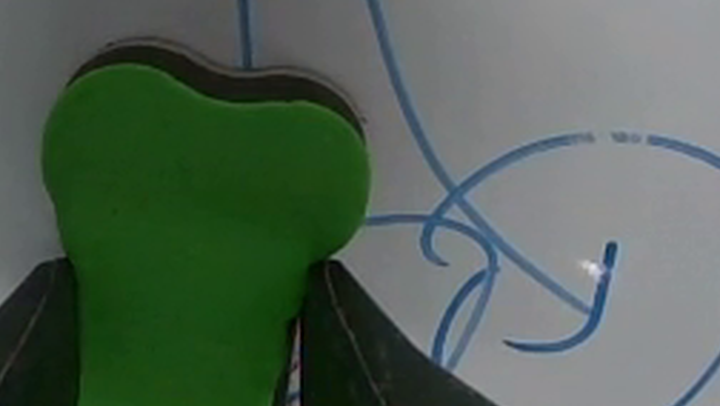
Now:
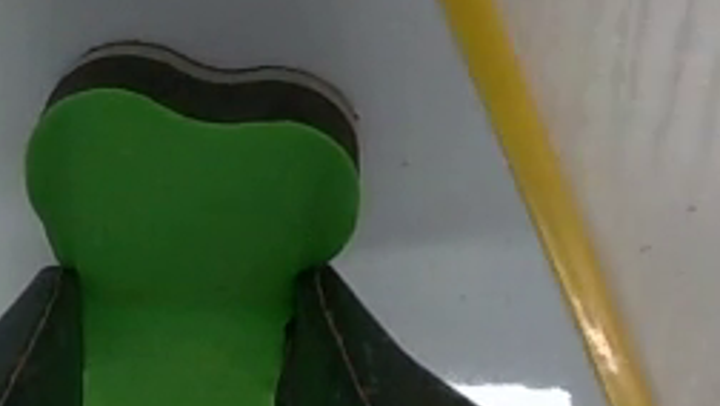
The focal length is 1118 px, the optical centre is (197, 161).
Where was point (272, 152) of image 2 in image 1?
moved
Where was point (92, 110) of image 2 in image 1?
moved
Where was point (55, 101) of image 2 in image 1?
moved
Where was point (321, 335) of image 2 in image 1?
on the gripper
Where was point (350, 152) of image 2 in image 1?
moved
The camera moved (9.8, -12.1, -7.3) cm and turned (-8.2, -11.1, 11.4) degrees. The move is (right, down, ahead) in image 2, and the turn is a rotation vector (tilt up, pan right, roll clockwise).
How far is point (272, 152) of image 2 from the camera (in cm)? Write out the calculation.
In image 1: it moved, so can't triangulate
Estimated depth ≈ 13.2 cm
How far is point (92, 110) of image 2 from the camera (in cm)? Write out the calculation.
In image 1: it moved, so can't triangulate
Estimated depth ≈ 13.2 cm
